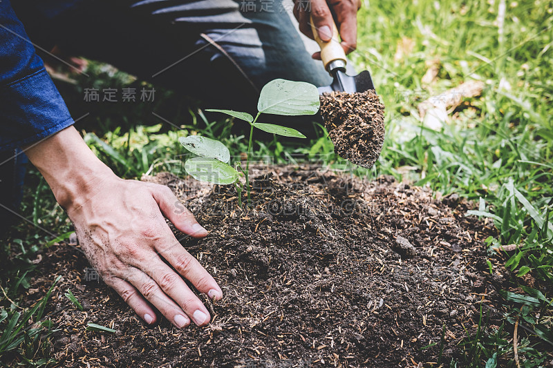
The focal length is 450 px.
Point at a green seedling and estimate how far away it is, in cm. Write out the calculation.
Pixel: (266, 104)
Edges: (193, 176), (312, 85)
Span in the image = √((312 − 193)² + (176 − 85)²) = 150 px
True span ≈ 16.6 cm
Distance from the camera = focal length × true span ÷ span in the image = 450 × 16.6 ÷ 150 = 49.8 cm
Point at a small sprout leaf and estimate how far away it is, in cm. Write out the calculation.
Pixel: (288, 98)
Edges: (259, 97), (318, 99)
Span in the image = √((318 − 259)² + (99 − 97)²) = 59 px
True span ≈ 6.6 cm
Distance from the camera = focal length × true span ÷ span in the image = 450 × 6.6 ÷ 59 = 50.3 cm
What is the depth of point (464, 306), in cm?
49.8
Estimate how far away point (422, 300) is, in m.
0.498
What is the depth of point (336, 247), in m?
0.522
